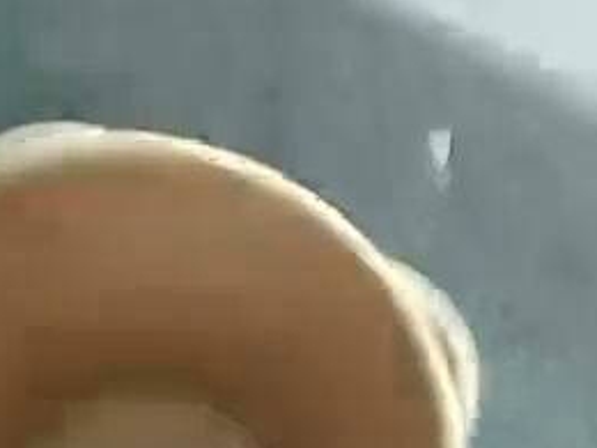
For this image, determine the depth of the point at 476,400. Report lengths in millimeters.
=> Looks like 310 mm.
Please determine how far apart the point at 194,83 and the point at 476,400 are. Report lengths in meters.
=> Around 0.140 m.
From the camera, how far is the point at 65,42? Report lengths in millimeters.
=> 355 mm.
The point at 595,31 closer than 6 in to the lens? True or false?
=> False.
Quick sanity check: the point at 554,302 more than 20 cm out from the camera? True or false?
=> True.
